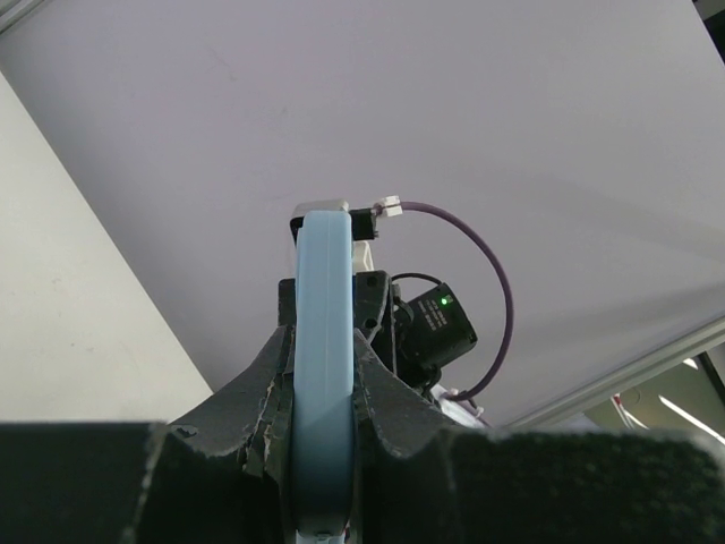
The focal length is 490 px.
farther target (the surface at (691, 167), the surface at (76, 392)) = the surface at (691, 167)
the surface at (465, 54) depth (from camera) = 78 centimeters
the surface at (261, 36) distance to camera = 77 centimeters
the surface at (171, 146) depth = 79 centimeters
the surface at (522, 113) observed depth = 79 centimeters
